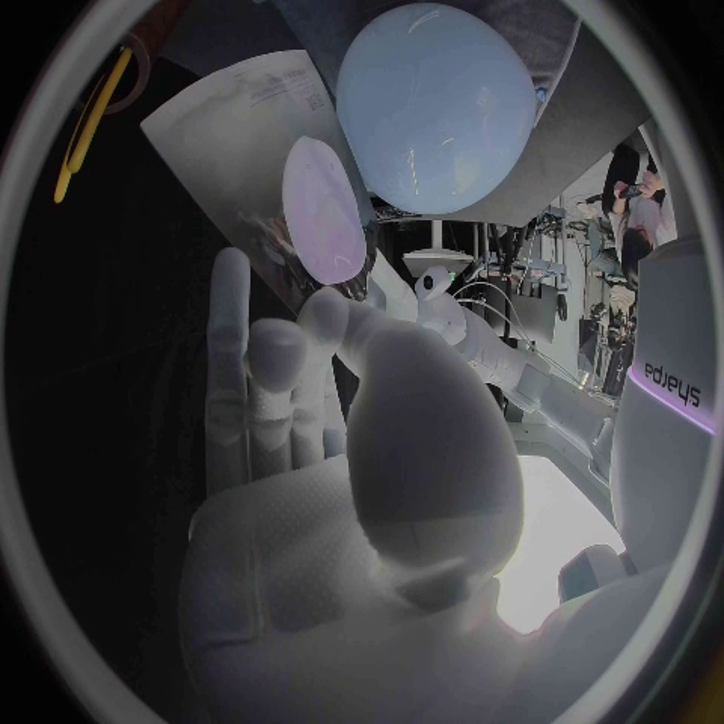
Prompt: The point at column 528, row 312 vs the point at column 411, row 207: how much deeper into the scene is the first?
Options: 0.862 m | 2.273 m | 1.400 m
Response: 0.862 m

